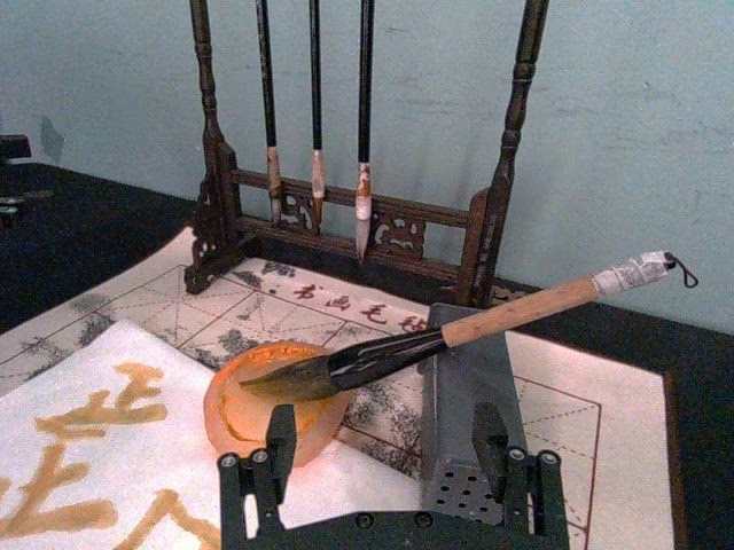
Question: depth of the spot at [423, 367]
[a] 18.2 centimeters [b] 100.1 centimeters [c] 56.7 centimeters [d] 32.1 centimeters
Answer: [d] 32.1 centimeters

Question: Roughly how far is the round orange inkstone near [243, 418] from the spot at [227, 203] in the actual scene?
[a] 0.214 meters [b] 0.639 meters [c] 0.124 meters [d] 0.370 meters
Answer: [a] 0.214 meters

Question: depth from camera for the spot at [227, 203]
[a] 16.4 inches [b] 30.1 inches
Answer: [a] 16.4 inches

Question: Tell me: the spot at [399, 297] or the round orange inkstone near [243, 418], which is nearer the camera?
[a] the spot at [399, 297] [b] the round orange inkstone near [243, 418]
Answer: [b] the round orange inkstone near [243, 418]

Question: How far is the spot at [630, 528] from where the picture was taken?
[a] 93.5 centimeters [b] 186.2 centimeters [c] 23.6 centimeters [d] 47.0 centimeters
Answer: [c] 23.6 centimeters

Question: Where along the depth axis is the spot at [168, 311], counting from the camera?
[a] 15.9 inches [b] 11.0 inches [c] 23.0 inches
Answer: [a] 15.9 inches

